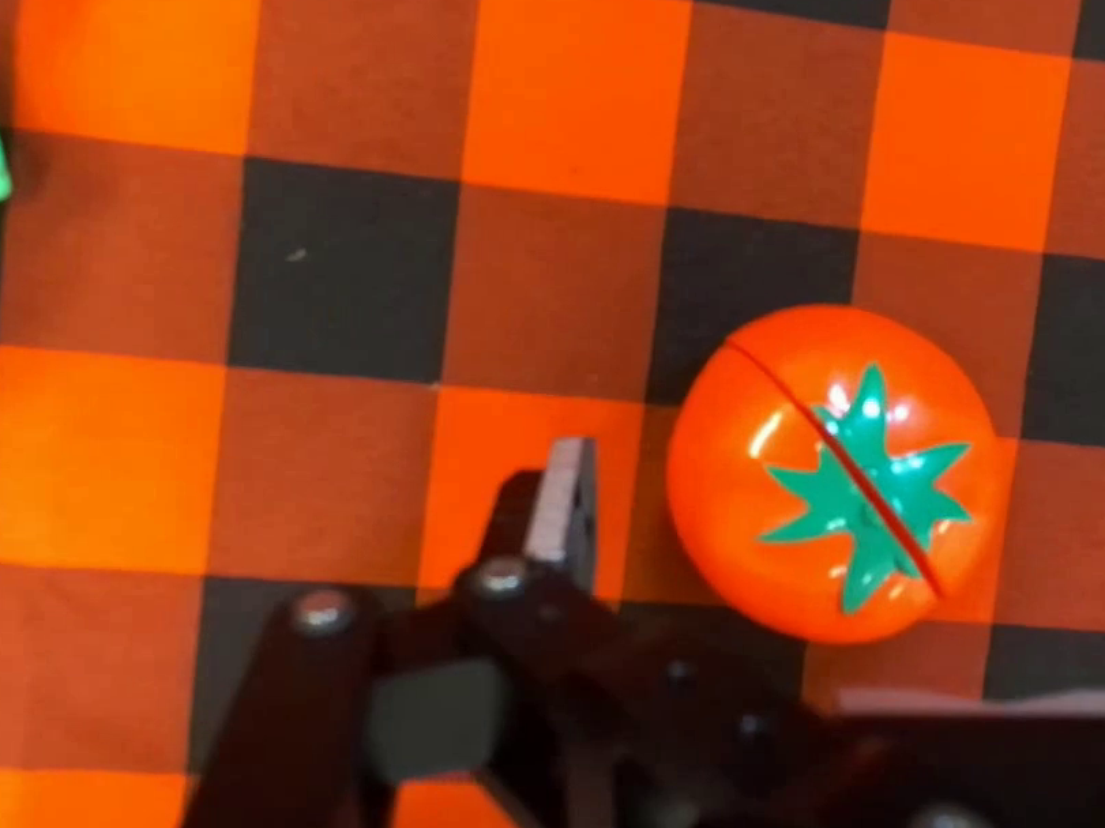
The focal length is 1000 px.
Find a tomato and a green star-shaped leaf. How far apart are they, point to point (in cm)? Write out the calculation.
Tomato: at (837, 474), depth ≈ 17.8 cm
Green star-shaped leaf: at (904, 474), depth ≈ 18.0 cm
Offset across the image ≈ 1.2 cm
Depth offset = 18.0 - 17.8 = 0.2 cm
Distance = √(offset across the image² + depth offset²) = √(1.2² + 0.2²) = 1.2 cm
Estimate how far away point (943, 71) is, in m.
0.212
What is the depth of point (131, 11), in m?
0.190
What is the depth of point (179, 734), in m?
0.199
